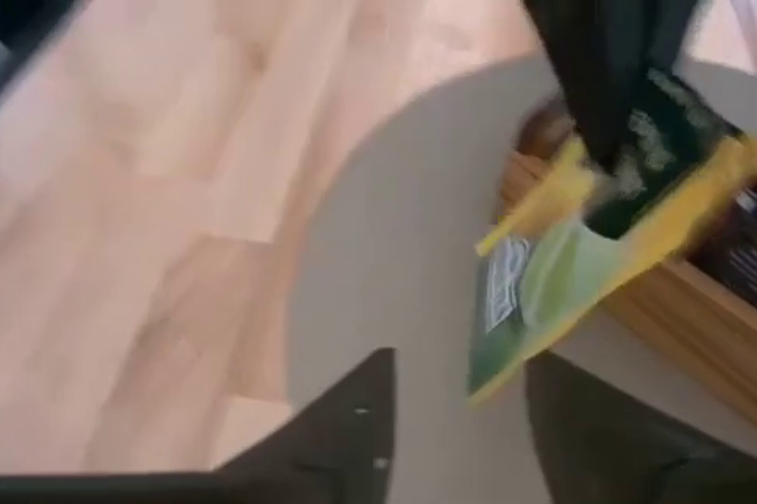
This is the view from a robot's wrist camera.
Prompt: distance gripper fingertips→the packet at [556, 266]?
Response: 38 millimetres.

